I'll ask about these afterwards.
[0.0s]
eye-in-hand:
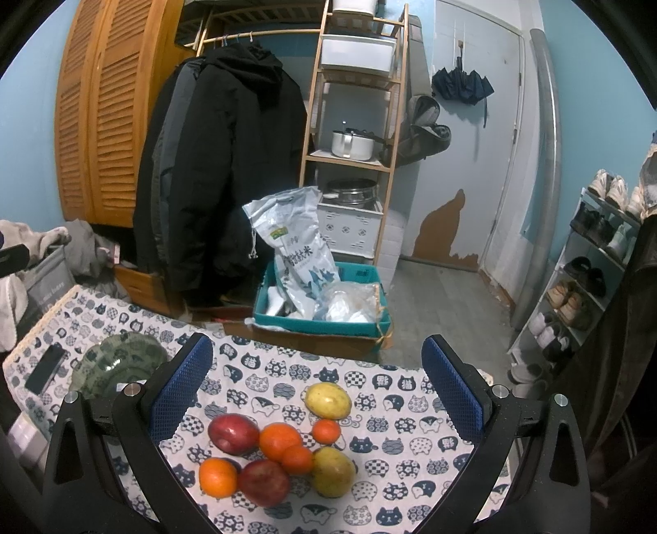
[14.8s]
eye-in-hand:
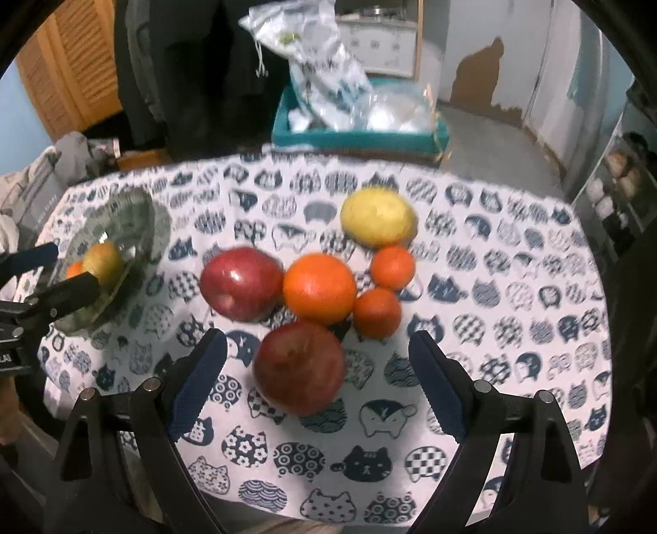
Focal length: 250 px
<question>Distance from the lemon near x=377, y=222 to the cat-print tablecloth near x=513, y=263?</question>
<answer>Approximately 7.8 inches.</answer>
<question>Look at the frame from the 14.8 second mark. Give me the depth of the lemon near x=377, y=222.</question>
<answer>Around 9.2 inches.</answer>
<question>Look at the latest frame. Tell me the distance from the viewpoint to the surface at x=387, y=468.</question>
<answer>It's 6.0 inches away.</answer>
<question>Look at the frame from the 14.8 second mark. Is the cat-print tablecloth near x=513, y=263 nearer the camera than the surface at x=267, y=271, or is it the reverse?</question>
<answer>the surface at x=267, y=271</answer>
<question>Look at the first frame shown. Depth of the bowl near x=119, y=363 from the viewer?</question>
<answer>15.6 inches or so.</answer>
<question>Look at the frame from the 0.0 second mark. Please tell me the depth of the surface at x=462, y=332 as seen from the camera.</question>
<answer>Roughly 45.1 inches.</answer>
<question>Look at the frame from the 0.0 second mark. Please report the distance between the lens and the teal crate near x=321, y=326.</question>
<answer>Its depth is about 24.2 inches.</answer>
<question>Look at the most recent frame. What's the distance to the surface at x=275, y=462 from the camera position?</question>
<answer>Estimated at 6.3 inches.</answer>
